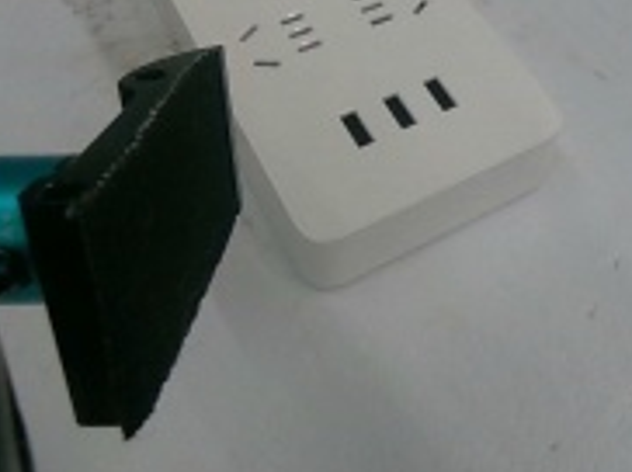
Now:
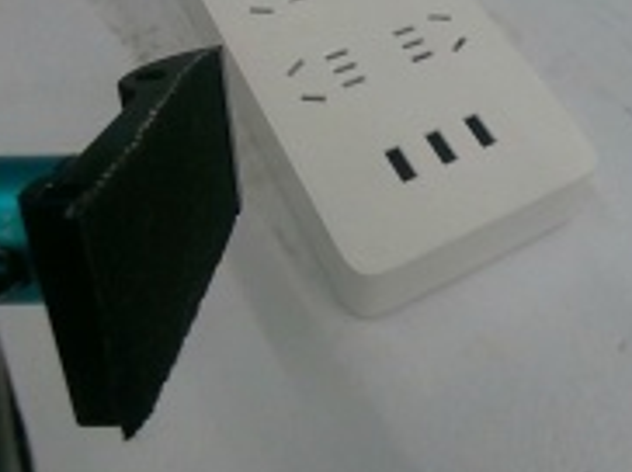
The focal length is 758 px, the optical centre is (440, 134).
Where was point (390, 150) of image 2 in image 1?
[346, 116]
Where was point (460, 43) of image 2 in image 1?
[421, 5]
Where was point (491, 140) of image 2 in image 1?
[452, 104]
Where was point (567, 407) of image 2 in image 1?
[534, 378]
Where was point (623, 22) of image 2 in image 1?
out of view
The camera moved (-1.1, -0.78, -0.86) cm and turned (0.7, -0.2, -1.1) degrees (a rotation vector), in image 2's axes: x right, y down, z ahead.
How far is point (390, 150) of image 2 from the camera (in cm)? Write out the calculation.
Same point in image 1: (346, 116)
Lens distortion: small
Without the rotation = (346, 116) rotated by (-0.7, 0.2, 1.1) degrees = (349, 123)
Disparity in x = 349 - 390 = -41 px
Pixels from centre = 349 - 440 = -91 px
Depth = (focal length · move right - pixels from centre · move ahead) / disparity = (758 · (-1.1) - (-91) · (-0.86)) / (-41) = (-833.8 - 78.26) / (-41) = -912.06 / (-41) = 22.2 cm
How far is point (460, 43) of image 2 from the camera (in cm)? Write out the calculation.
Same point in image 1: (421, 5)
Lens distortion: small
Without the rotation = (421, 5) rotated by (-0.7, 0.2, 1.1) degrees = (426, 14)
Disparity in x = 426 - 460 = -34 px
Pixels from centre = 426 - 440 = -14 px
Depth = (focal length · move right - pixels from centre · move ahead) / disparity = (758 · (-1.1) - (-14) · (-0.86)) / (-34) = (-833.8 - 12.04) / (-34) = -845.84 / (-34) = 24.9 cm
